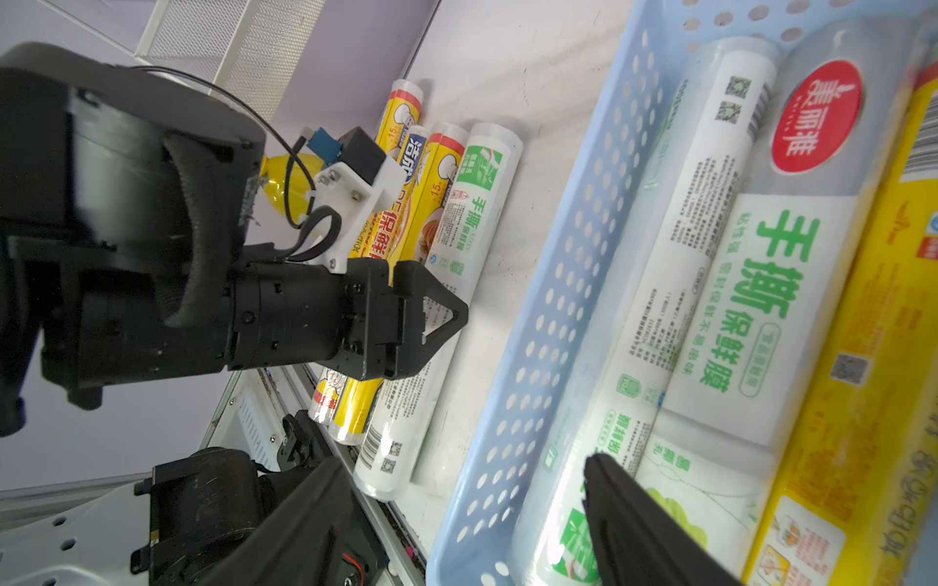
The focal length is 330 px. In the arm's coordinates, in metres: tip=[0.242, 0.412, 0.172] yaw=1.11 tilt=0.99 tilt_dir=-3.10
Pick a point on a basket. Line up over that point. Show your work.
Basket: at (557, 315)
Where the gripper would land: (583, 449)
Error right in the image ≈ -0.004 m
Error up in the image ≈ 0.067 m
Image right, in the arm's axes = (cos(yaw), sin(yaw)) = (cos(1.11), sin(1.11)) = (0.445, 0.896)
Image up, in the arm's axes = (-sin(yaw), cos(yaw)) = (-0.896, 0.445)
Move = error right × image right + error up × image up = -0.004 × (0.445, 0.896) + 0.067 × (-0.896, 0.445) = (-0.062, 0.026) m
Target = tip + move = (0.242, 0.412) + (-0.062, 0.026) = (0.180, 0.438) m
Distance to move = √((-0.062)² + 0.026²) = 0.067 m
Lined up before the move (within 0.02 m)? 0.067 ≥ 0.02, so no
